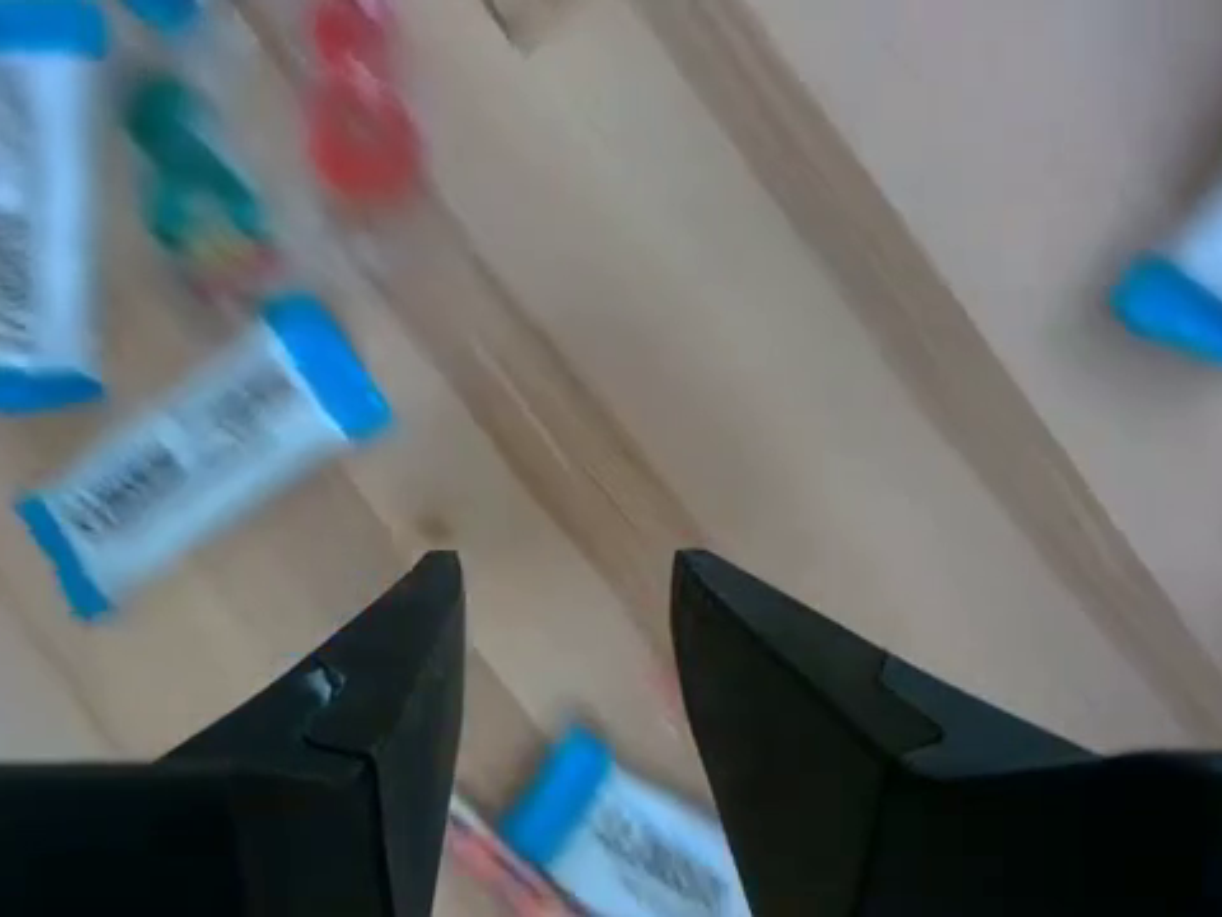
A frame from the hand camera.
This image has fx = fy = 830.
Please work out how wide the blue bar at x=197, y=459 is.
3.0 cm.
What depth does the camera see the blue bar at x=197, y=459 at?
18.6 cm.
